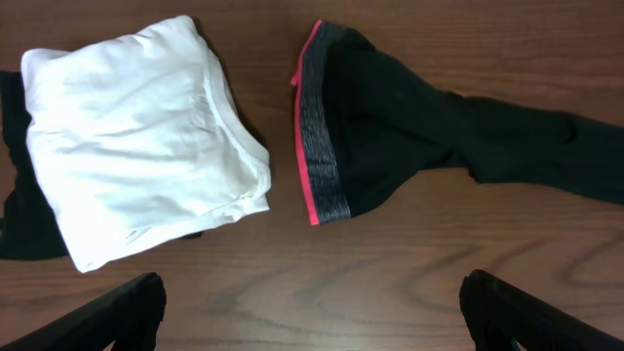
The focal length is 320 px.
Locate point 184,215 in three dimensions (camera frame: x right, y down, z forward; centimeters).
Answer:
(-12.4, 3.9, 30.4)

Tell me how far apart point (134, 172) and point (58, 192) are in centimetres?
6.2

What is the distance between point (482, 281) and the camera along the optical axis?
8.5 cm

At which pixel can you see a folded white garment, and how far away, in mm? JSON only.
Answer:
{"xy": [136, 146], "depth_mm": 300}

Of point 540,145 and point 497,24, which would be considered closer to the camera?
point 540,145

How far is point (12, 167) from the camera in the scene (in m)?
0.366

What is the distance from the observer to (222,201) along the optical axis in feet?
1.043

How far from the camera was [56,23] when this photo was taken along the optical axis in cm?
39.5

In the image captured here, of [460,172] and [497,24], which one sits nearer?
[460,172]

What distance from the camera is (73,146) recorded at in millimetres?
284

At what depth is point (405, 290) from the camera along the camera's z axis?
14.34 inches

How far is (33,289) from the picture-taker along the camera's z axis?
1.145ft

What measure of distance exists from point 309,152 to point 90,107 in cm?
22.1

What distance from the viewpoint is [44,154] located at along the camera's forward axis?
27.7 cm

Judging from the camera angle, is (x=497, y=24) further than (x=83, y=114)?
Yes

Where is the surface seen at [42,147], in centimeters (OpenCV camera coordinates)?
(-24.1, -2.5, 27.8)

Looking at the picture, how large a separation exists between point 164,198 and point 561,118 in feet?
1.566

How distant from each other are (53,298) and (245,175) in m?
0.258
